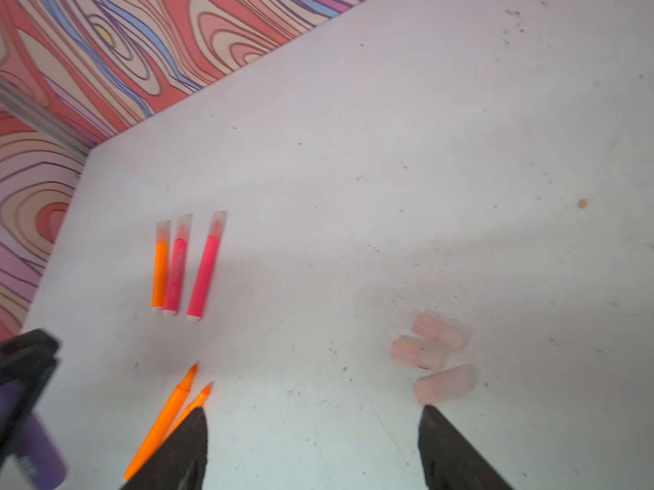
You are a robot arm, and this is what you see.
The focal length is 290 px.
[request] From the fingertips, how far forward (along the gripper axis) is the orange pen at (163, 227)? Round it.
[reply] ~35 centimetres
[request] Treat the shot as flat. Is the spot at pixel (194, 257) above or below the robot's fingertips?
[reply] above
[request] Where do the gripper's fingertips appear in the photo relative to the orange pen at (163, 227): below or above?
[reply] below
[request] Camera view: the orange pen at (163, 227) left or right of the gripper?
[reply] left
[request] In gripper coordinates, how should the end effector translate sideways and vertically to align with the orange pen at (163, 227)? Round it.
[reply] left: 23 centimetres, then down: 8 centimetres
